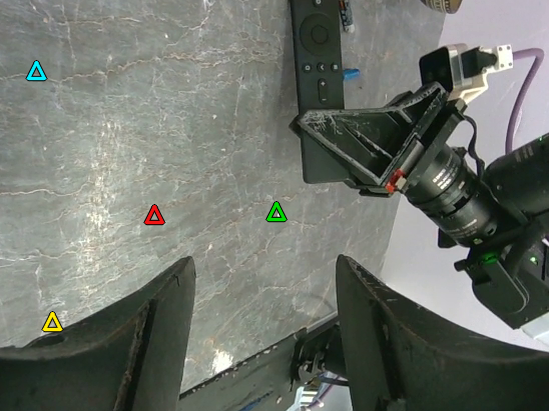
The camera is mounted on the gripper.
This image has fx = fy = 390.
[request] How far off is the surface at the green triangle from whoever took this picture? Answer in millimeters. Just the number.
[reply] 370
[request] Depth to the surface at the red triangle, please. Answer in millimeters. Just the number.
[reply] 243
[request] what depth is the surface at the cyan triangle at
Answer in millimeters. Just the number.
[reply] 167
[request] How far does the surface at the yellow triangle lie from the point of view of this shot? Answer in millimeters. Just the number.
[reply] 200
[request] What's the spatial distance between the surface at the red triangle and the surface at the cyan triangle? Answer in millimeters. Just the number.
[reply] 103
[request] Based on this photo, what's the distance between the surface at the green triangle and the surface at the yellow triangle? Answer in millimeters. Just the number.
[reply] 214
